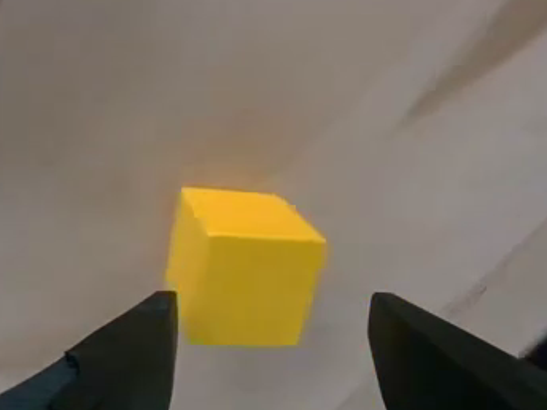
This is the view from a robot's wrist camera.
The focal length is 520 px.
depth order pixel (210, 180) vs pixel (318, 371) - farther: pixel (318, 371)
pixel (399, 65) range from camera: 0.145 m
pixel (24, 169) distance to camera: 0.119 m
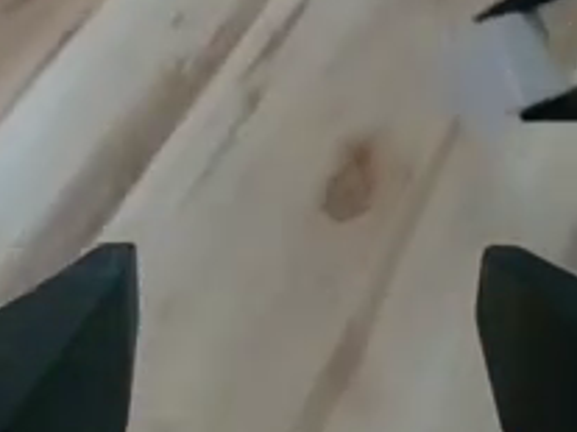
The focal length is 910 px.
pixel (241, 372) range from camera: 0.291 m
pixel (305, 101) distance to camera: 0.324 m
